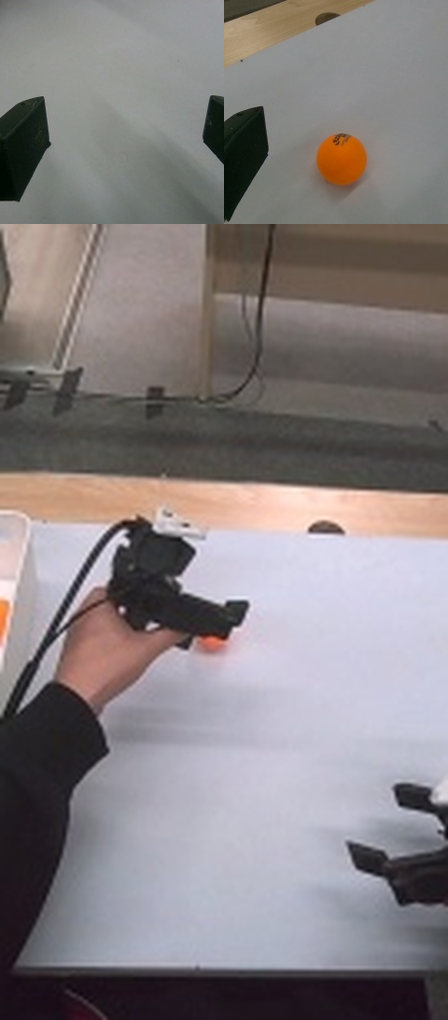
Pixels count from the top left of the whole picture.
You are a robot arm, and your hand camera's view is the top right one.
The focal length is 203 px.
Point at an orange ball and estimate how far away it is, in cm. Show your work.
Position in the image: (341, 158)
Edges: (341, 133), (341, 185)
Span in pixels = 185 - 133 = 52 px
True span ~ 3.9 cm
Depth = focal length * true span / span in pixels = 203 * 3.9 / 52 = 15.2 cm
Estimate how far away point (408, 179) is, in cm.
18.1
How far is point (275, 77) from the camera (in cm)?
22.4
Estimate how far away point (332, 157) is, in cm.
15.0
